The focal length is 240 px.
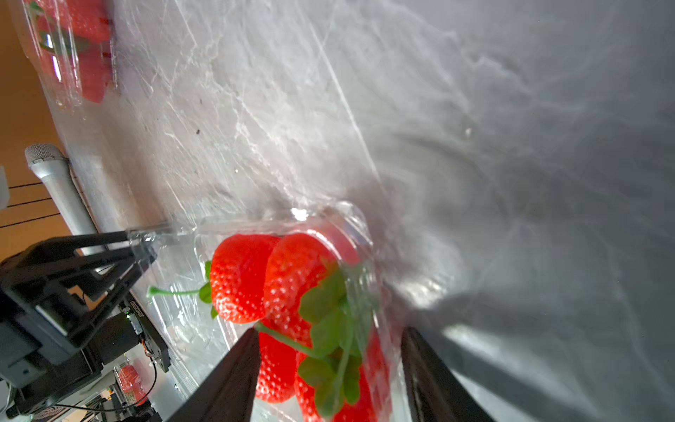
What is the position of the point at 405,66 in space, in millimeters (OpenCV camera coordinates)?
(23, -39, 72)

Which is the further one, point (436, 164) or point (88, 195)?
point (88, 195)

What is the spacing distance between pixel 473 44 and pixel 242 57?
9.5cm

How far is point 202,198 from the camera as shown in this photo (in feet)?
0.558

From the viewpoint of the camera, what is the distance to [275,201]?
0.408 feet

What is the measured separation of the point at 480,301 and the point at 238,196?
0.422ft

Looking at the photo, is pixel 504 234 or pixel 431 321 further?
pixel 431 321

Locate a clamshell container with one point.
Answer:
[329,218]

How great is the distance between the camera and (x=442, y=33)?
0.064m

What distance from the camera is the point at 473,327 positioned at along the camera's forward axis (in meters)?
0.082

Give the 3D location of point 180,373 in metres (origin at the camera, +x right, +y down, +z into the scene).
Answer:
(-0.242, 0.253, 0.382)

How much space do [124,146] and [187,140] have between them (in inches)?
5.46

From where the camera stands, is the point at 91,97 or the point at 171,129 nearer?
the point at 171,129

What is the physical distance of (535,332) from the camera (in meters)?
0.071

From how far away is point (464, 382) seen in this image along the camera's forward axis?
0.293 ft

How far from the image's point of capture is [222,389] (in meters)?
0.066

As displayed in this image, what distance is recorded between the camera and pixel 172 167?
187 millimetres

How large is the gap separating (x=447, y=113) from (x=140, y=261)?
0.258 meters
